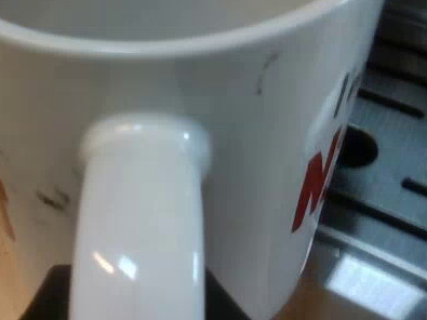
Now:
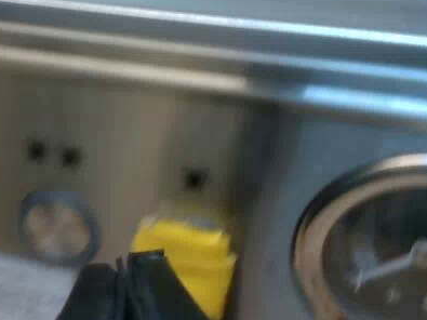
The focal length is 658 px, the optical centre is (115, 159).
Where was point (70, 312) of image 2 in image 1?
on the gripper
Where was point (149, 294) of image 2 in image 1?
on the gripper
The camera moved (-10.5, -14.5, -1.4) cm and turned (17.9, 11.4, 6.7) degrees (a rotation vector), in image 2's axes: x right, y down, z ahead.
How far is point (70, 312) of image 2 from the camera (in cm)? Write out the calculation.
Match in image 1: it moves with the camera, so can't triangulate
Estimated depth ≈ 9.5 cm
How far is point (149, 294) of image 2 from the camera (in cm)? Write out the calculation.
Match in image 1: it moves with the camera, so can't triangulate
Estimated depth ≈ 9.9 cm
